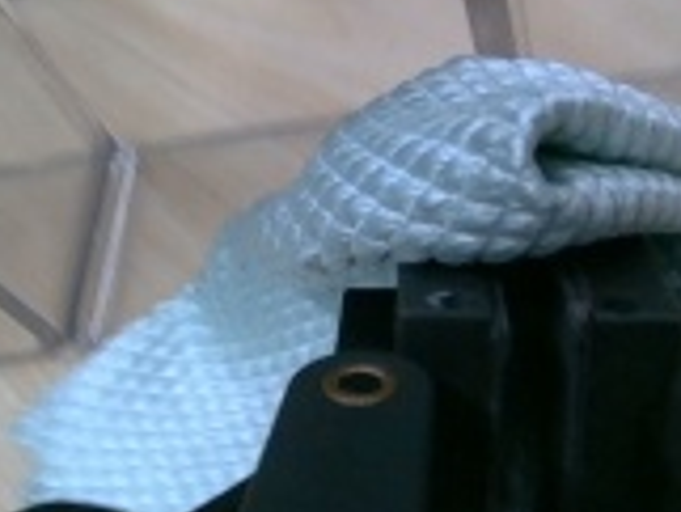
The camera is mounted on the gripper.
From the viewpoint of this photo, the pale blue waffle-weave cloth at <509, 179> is 80mm away.
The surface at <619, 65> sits 162mm from the camera.
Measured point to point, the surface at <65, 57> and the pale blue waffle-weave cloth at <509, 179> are 149mm apart.
